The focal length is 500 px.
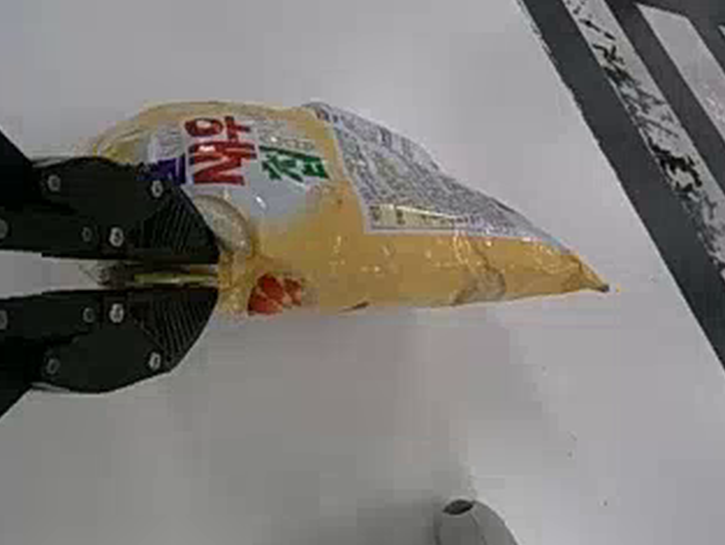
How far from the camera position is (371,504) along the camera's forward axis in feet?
0.906

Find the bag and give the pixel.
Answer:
(397, 256)

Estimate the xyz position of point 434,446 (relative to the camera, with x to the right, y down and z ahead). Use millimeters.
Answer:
(44, 106, 307)

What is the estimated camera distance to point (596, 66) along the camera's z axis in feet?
7.533

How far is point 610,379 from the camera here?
0.393 metres

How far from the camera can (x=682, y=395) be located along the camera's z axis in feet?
1.377

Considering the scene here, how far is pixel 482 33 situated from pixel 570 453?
0.431 metres

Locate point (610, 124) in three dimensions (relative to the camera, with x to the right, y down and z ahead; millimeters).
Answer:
(1056, -634, 2111)

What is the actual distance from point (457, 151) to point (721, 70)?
11.378ft

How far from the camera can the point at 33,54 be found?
1.026 feet

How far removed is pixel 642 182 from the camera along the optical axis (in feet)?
6.647

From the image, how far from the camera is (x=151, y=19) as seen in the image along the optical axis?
363mm

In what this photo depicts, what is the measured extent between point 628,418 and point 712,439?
0.095m

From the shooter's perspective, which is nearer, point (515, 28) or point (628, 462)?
point (628, 462)

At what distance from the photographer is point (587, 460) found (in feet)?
1.145

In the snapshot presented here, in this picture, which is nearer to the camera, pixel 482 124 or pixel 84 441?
pixel 84 441

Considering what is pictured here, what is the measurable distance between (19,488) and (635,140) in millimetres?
2440

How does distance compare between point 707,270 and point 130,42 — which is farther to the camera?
point 707,270
